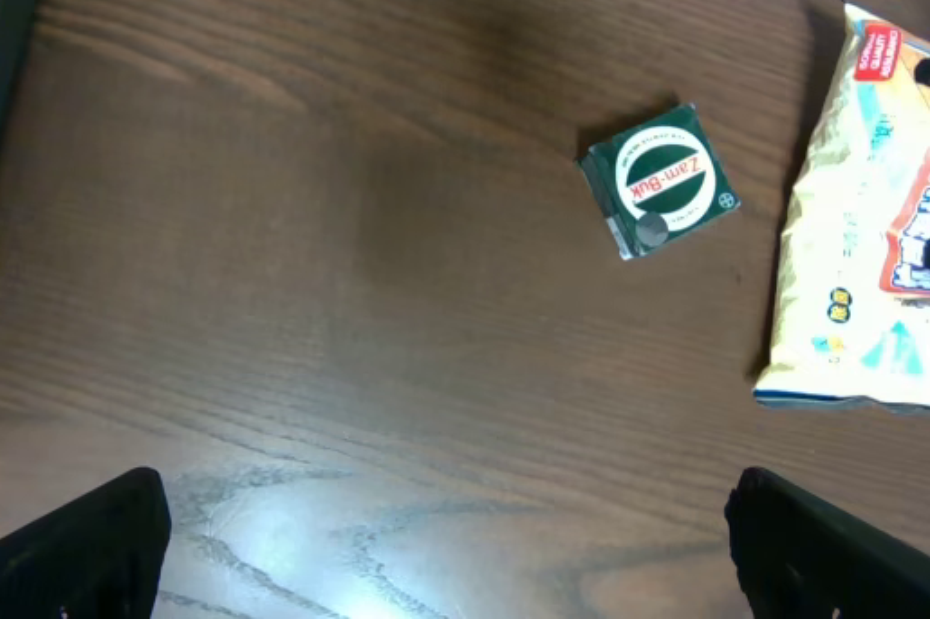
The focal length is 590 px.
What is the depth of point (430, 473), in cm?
30.7
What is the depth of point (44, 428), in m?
0.287
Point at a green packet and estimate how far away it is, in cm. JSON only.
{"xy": [652, 170], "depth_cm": 30.6}
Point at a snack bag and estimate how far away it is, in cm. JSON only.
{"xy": [891, 336], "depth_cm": 31.2}
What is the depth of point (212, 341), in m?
0.299
